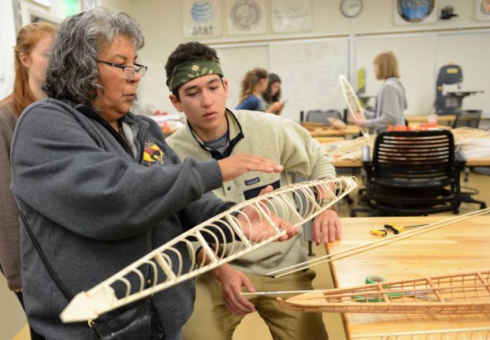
Q1. depth of the black office chair at (412, 174) relative to the eyeglasses at (128, 68), how much more
(Unit: metres)
A1. 1.83 m.

Q2. Camera distance of the beige sweater at (272, 148), in metres?
A2. 2.28 m.

Q3. Any idea how far the beige sweater at (272, 148) is from the black office chair at (412, 174), in metres?
A3. 1.42 m.

Q4. Is point (92, 53) more remote from the camera than point (244, 123)? True or false?
A4. False.

Q5. Say the depth of point (94, 13). (Unit: metres)
A5. 1.55 m.

Q6. Determine whether point (72, 138) is positioned at a distance of less than 2 m from the camera. True or false?
A6. True.

Q7. Give me the direct distance from point (244, 123) to the eyeglasses at (128, 68). (Unit: metres)
A7. 0.78 m.

